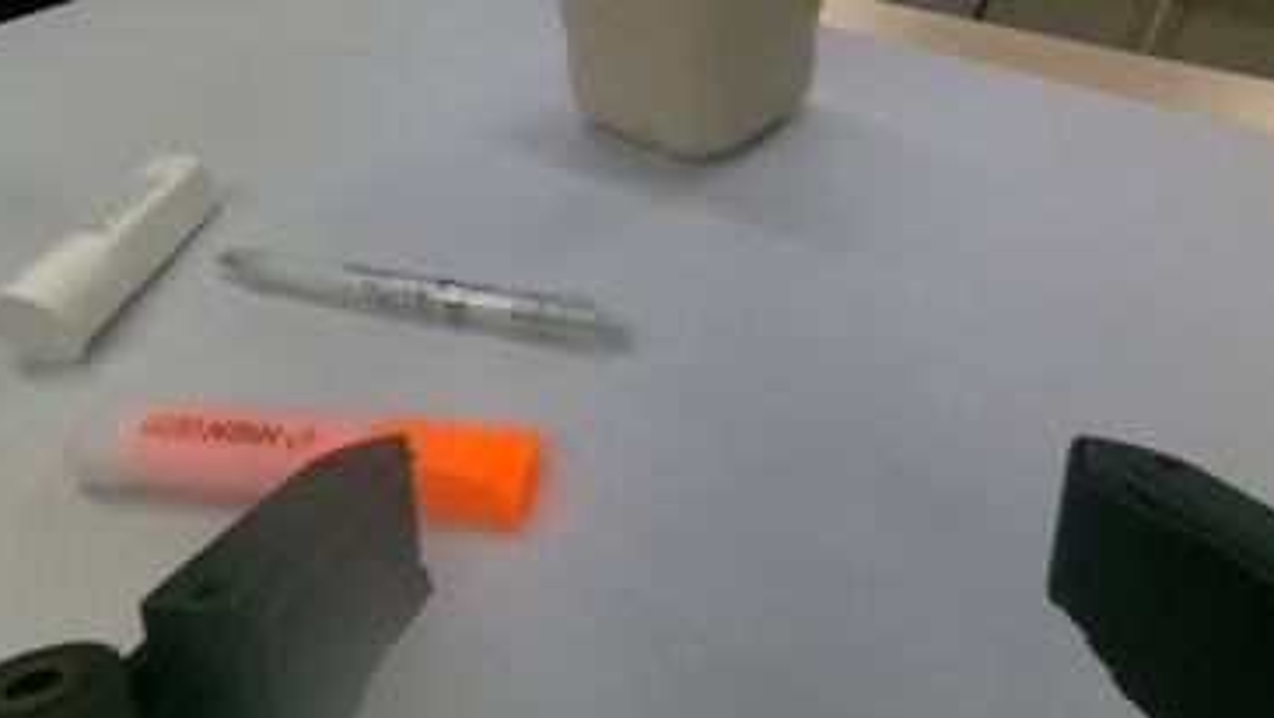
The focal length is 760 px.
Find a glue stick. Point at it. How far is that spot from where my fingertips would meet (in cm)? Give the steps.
Where the fingertips would meet: at (723, 463), depth ≈ 11.2 cm
Glue stick: at (99, 257), depth ≈ 23.3 cm
Ahead = object depth - fingertip depth = 23.3 - 11.2 = 12.1 cm
Right of the fingertips ≈ -18.3 cm
Down from the fingertips ≈ -5.6 cm
Total distance = √(ahead² + right² + down²) = √(12.1² + (-18.3)² + (-5.6)²) = 22.6 cm
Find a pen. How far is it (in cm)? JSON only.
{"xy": [421, 295], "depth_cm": 23.4}
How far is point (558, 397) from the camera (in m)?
0.21
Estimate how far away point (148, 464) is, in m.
0.19
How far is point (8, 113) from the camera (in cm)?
34.7
